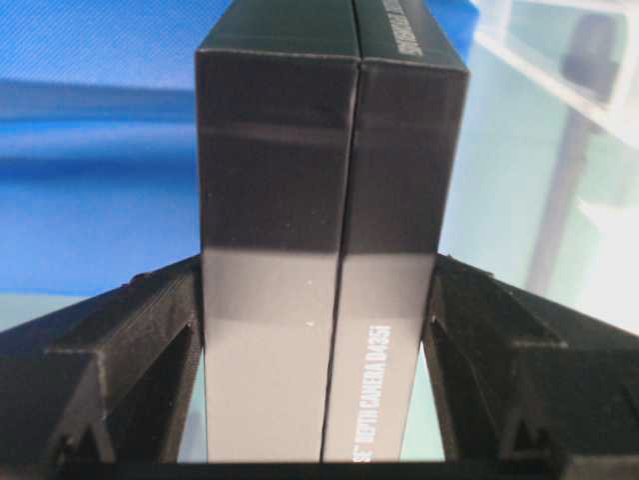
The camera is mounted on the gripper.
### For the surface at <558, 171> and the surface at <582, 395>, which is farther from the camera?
The surface at <558, 171>

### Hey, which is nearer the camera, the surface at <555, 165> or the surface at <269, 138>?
The surface at <269, 138>

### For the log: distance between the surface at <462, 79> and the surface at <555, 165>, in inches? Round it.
5 in

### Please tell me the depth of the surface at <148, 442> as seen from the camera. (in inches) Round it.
5 in

